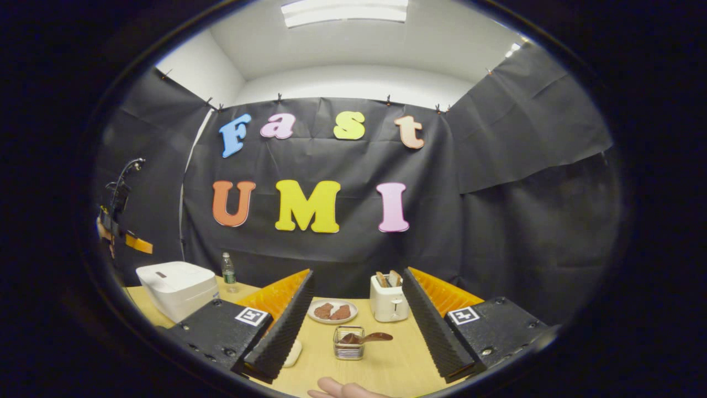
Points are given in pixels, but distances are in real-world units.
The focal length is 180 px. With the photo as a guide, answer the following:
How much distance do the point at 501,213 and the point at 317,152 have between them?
1086 mm

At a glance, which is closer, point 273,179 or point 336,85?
point 273,179

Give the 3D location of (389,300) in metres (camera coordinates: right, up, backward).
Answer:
(0.114, -0.378, -0.505)

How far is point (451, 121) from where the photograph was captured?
1037 mm

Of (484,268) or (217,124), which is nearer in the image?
(484,268)

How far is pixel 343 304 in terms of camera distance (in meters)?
0.655

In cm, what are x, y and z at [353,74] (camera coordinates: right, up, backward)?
(-2.0, 159.5, -147.2)

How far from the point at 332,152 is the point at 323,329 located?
99.6 cm

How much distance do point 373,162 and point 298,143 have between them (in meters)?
0.485

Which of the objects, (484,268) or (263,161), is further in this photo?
(263,161)

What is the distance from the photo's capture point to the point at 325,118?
1.053 m

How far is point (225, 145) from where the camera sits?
3.092 ft

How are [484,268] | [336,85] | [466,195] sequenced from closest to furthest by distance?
[484,268], [466,195], [336,85]

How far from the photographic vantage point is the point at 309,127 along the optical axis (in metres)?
1.032

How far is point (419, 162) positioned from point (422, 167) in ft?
0.123

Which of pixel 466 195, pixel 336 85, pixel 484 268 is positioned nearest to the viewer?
pixel 484 268

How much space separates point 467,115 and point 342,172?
94.4cm

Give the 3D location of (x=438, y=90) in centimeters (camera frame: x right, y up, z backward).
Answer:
(95.9, 146.1, -147.7)

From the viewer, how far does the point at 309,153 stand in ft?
3.273

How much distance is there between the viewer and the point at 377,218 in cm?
95.3

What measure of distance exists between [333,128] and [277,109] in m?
0.494

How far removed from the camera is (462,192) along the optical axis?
94.1 cm

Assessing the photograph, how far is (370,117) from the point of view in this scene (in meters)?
1.089
